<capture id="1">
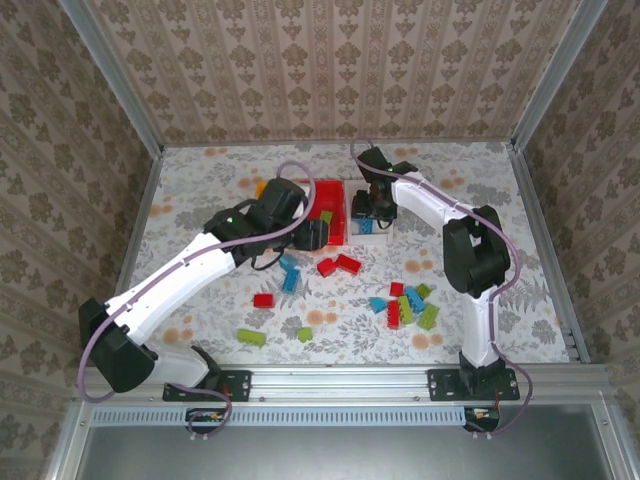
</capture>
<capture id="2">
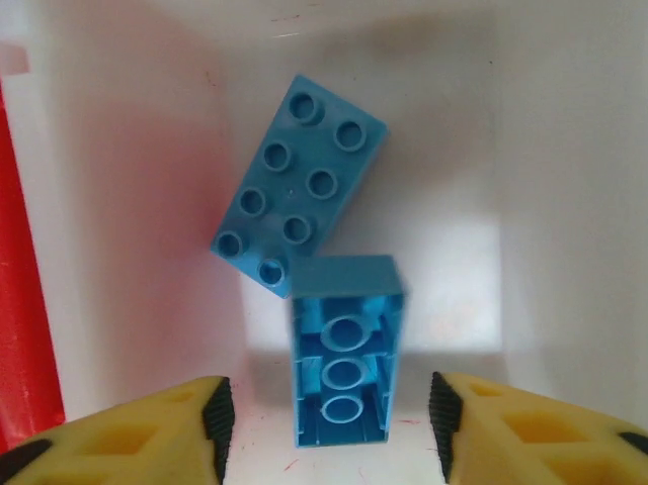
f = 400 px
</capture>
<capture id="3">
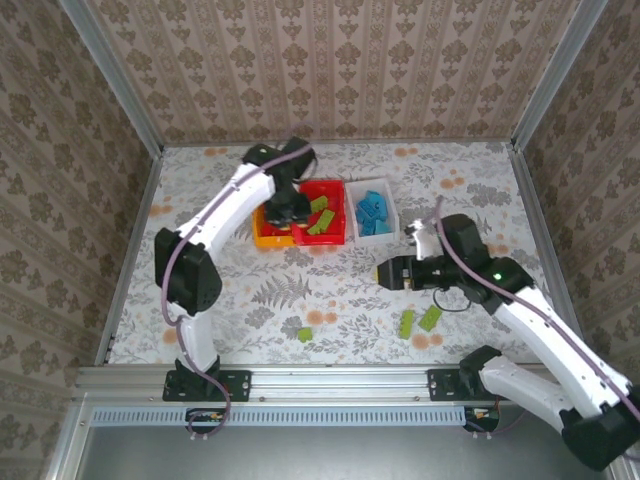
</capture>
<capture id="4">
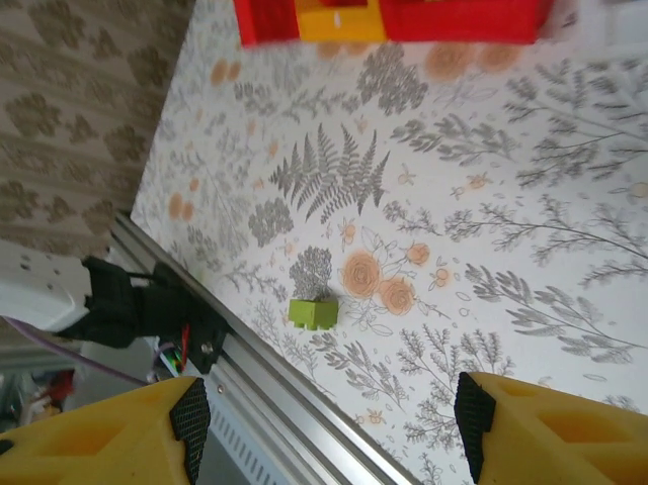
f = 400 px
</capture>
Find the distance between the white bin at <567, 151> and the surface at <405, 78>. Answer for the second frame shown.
6.0 centimetres.
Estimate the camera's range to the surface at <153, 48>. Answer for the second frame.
10.1 centimetres.
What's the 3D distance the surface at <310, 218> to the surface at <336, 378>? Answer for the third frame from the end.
4.9 centimetres.
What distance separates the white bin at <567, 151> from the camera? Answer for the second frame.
13.1 centimetres.
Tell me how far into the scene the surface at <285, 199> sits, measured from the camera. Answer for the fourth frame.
42.8 centimetres.
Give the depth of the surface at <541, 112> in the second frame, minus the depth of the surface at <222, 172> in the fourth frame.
-38.6 centimetres.
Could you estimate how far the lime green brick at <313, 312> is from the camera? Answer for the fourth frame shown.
33.7 centimetres.
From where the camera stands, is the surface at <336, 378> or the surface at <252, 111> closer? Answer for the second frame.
The surface at <336, 378>.
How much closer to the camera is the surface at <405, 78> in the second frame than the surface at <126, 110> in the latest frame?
55.3 centimetres.
